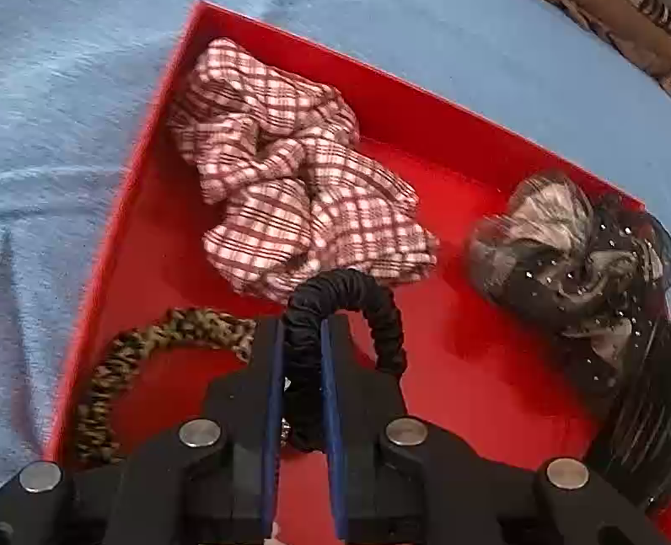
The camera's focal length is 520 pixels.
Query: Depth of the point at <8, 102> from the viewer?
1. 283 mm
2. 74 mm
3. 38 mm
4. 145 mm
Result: 4.
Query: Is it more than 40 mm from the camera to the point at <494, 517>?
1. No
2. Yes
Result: 2.
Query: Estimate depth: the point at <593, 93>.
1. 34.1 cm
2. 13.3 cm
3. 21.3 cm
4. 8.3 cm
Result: 1.
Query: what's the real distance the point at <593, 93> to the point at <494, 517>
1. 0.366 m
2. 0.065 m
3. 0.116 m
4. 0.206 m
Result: 1.
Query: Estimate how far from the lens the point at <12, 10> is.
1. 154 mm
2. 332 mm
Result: 1.
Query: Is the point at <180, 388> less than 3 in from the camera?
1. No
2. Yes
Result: 1.
